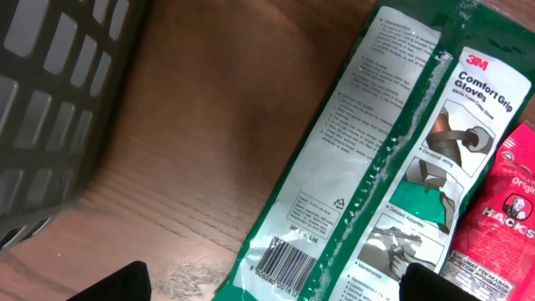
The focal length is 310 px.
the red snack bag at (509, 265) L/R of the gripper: right
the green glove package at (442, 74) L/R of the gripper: right
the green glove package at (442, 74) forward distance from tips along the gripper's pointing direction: 16cm
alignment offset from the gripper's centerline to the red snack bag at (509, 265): 16cm to the right and 8cm down
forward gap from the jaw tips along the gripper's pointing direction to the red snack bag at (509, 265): 9cm
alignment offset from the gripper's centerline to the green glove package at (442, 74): 13cm to the right and 4cm up
